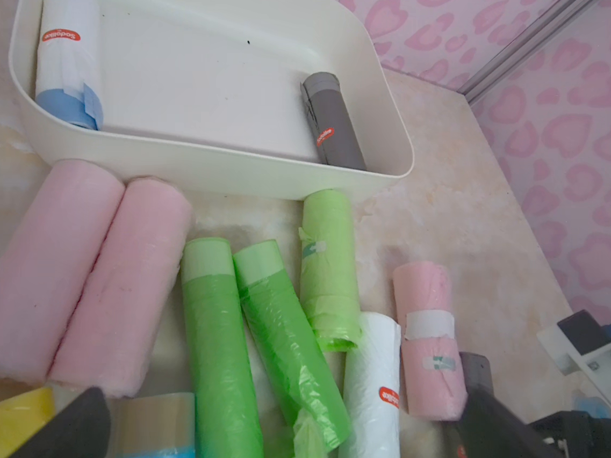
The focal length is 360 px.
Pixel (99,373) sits 19.6 centimetres from the camera.
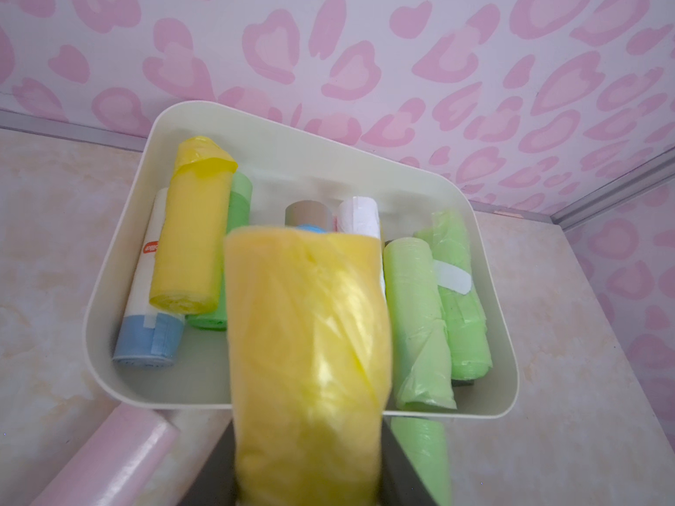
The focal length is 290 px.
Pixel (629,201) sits 57.9 centimetres from the camera.
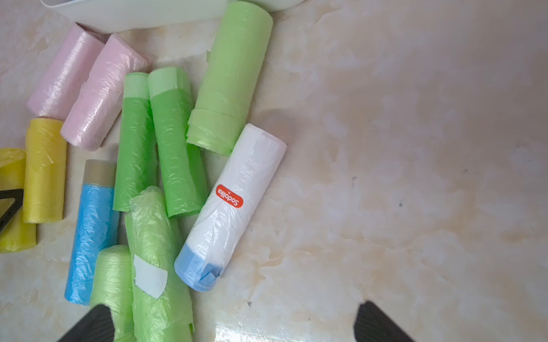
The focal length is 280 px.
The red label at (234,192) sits 23.9 centimetres from the camera.
